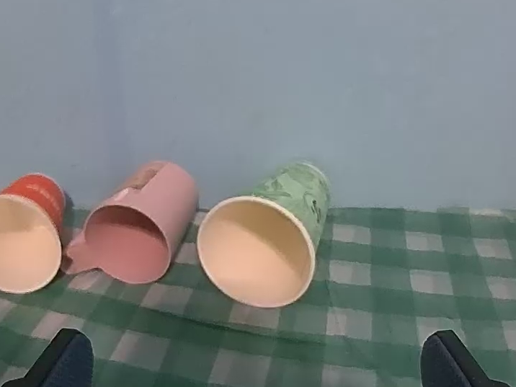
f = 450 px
The green paper cup is fixed in place; which horizontal direction should the pink handled mug be shifted to reach it? right
Is the pink handled mug too wide for the robot's fingers, which open to 3 cm? yes
